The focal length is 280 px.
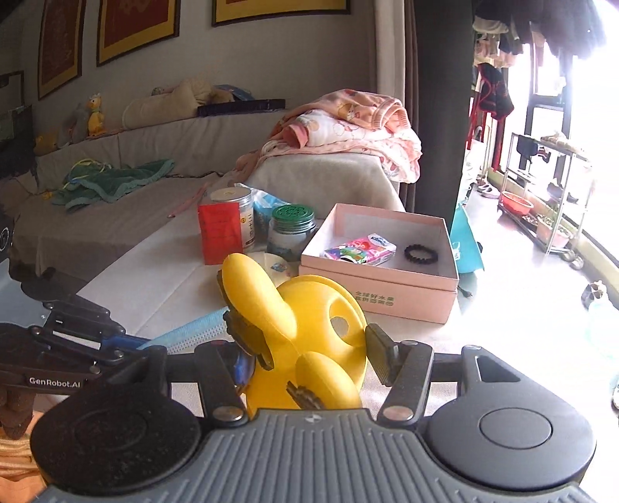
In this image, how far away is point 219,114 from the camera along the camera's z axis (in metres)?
1.099

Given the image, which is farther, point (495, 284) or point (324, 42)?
point (495, 284)

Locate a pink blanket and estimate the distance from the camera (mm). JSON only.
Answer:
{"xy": [347, 128], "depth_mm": 556}

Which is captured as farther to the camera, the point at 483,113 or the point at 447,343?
the point at 483,113

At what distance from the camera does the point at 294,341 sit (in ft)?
0.316

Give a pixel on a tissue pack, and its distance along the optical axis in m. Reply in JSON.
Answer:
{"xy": [359, 247], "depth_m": 0.449}

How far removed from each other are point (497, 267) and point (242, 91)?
166.2cm

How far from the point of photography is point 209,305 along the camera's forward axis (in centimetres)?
37.0

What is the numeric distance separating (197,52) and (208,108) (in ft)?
1.457

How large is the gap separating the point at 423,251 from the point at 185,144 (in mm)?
1156

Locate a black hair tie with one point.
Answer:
[421, 253]

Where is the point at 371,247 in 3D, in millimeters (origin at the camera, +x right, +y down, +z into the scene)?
(94, -22, 453)

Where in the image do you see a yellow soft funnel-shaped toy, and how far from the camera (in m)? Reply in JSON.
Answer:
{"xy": [309, 329], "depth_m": 0.103}

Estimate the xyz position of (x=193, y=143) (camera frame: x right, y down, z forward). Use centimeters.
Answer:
(-53.9, -53.2, 115.7)

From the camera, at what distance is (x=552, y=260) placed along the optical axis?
1.496m

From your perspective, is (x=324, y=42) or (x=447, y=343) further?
(x=324, y=42)

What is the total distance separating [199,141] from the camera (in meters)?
1.150

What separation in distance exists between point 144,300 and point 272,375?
1.192ft

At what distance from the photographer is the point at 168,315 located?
347mm

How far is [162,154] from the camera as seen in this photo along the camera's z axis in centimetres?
119.9

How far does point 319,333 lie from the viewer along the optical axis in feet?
0.339
